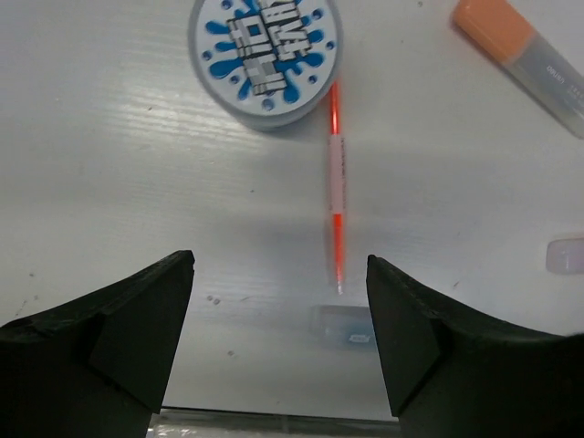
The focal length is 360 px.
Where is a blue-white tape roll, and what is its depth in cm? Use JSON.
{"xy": [266, 55], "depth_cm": 14.7}
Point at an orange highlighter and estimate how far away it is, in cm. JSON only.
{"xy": [491, 22], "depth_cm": 19.8}
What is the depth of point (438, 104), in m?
0.221
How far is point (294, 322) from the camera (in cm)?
24.4
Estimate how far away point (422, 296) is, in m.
0.097
